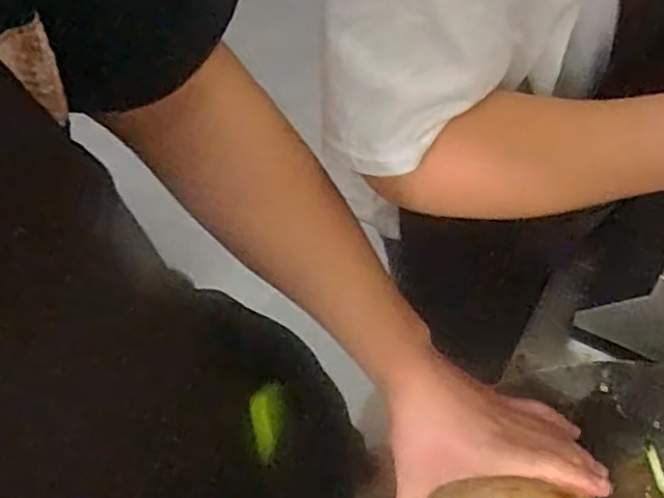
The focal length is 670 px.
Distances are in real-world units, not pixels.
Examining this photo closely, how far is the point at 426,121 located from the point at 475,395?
7.93 inches

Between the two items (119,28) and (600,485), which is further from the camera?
(119,28)

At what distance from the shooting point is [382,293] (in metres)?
0.444

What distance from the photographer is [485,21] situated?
333mm

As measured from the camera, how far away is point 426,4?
328 millimetres

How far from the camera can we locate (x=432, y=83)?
1.155 ft

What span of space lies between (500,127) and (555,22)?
0.071m

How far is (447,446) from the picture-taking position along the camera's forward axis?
448 millimetres

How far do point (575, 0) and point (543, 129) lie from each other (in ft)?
0.248

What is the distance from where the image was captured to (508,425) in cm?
45.0

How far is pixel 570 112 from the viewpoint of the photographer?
36.8 cm

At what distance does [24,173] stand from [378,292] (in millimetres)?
242

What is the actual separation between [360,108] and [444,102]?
4.7cm

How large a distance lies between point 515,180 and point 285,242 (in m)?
0.143

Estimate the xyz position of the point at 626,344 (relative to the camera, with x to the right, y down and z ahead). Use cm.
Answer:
(26.3, 8.6, 56.6)

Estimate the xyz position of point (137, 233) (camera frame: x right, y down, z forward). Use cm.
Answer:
(-13.3, -1.2, 51.4)

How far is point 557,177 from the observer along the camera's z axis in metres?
0.355

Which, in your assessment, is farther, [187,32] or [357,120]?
[187,32]

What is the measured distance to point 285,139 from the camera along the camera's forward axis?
40.9 cm

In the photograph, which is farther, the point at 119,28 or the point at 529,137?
the point at 119,28

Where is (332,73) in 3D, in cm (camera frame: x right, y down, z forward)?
(0.2, -9.8, 37.4)
